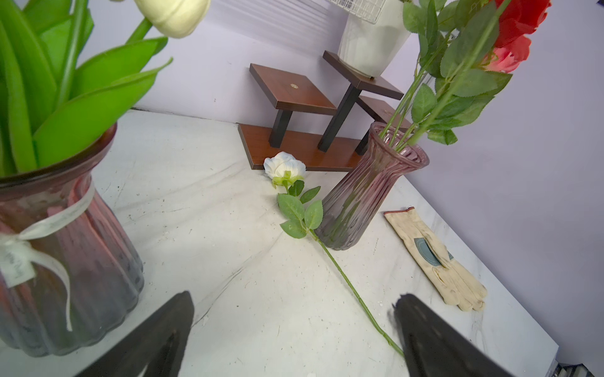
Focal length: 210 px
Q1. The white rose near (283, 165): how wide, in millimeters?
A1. 73

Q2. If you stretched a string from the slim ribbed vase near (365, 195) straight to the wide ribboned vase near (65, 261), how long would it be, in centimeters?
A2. 33.2

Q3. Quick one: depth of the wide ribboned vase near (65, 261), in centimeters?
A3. 13.8

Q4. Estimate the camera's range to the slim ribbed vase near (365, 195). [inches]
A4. 13.4

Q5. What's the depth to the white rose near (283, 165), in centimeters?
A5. 44.8

